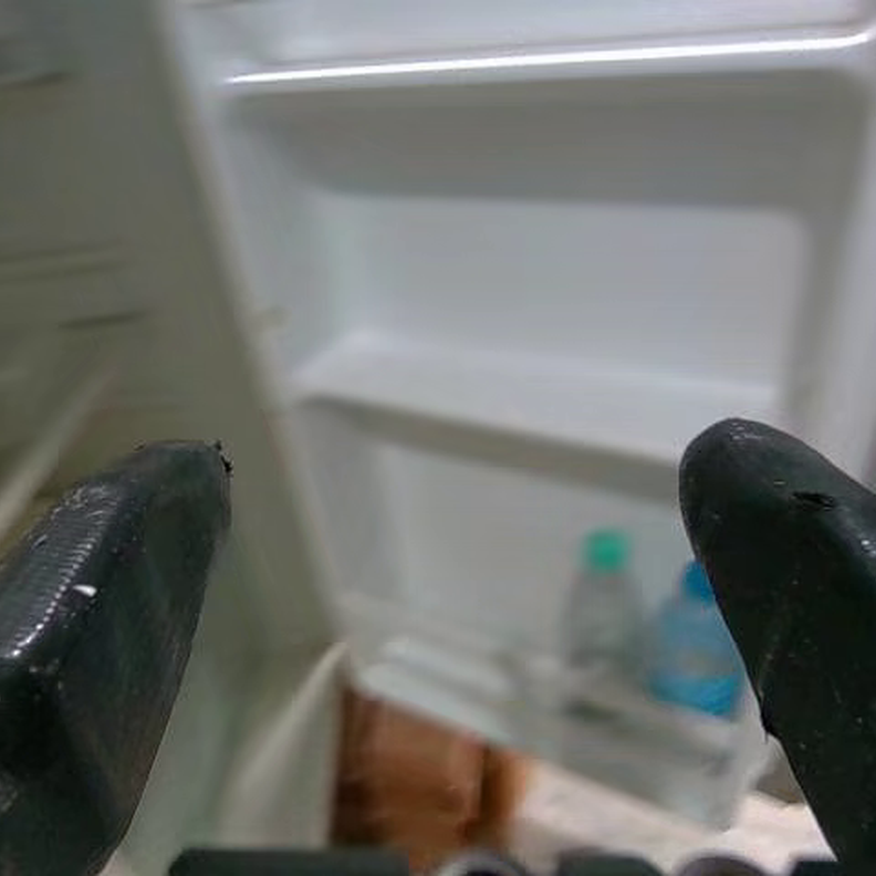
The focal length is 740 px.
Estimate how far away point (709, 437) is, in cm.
10.9
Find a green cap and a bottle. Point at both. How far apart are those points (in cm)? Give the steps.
Green cap: pixel (604, 546), depth ≈ 48.1 cm
Bottle: pixel (601, 625), depth ≈ 50.9 cm
Difference across the image ≈ 5.8 cm
Depth difference = 50.9 - 48.1 = 2.8 cm
Straight-line distance = sqrt(difference across the image^2 + depth difference^2) = sqrt(5.8^2 + 2.8^2) = 6.4 cm
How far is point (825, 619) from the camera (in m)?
0.071
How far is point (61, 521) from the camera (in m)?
0.072
